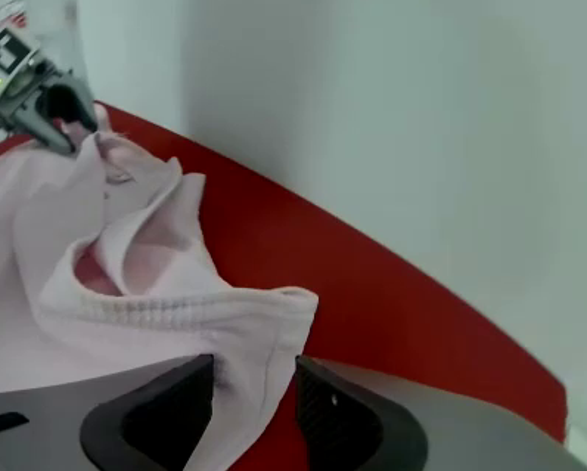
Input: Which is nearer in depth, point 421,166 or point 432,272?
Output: Between point 421,166 and point 432,272, the one that comes first in depth is point 421,166.
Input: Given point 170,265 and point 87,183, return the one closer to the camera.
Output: Of the two, point 170,265 and point 87,183, the one nearest the camera is point 170,265.
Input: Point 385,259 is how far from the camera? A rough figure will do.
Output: From where the picture was taken, point 385,259 is about 208 millimetres away.
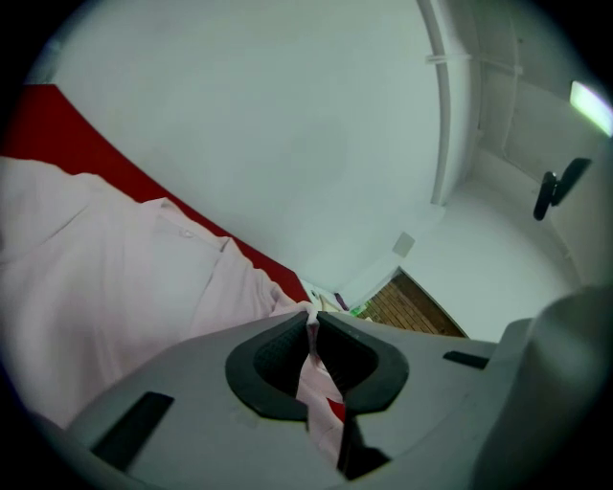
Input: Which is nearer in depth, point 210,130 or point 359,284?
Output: Between point 210,130 and point 359,284, the one that comes first in depth is point 210,130.
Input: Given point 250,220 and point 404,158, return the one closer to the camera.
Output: Of the two, point 250,220 and point 404,158, the one nearest the camera is point 250,220.
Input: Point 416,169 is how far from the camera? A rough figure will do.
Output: From where the picture was taken, point 416,169 is about 746 millimetres away.
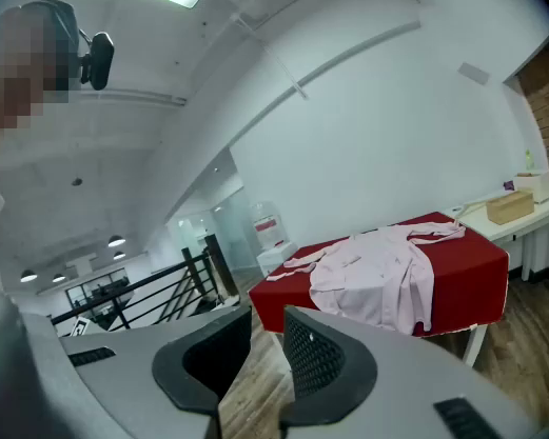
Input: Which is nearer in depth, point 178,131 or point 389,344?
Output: Between point 178,131 and point 389,344, the one that comes first in depth is point 389,344.
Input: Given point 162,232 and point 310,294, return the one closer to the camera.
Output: Of the two, point 162,232 and point 310,294, the one nearest the camera is point 310,294.
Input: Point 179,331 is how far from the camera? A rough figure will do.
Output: From where the picture was taken, point 179,331 is about 62 millimetres away.
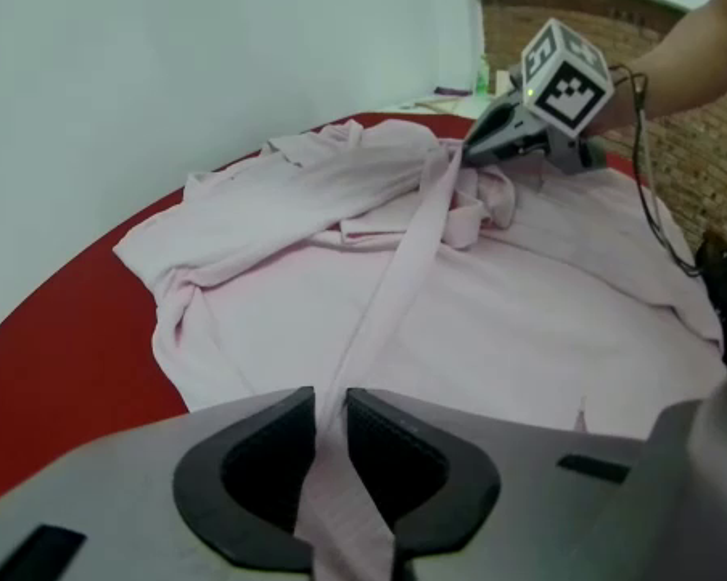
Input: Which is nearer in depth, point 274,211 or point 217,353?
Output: Between point 274,211 and point 217,353, the one that comes first in depth is point 217,353.
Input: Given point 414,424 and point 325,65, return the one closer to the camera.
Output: Of the two, point 414,424 and point 325,65, the one nearest the camera is point 414,424.
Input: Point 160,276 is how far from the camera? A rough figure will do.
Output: From where the picture was taken, point 160,276 is about 164 millimetres away.
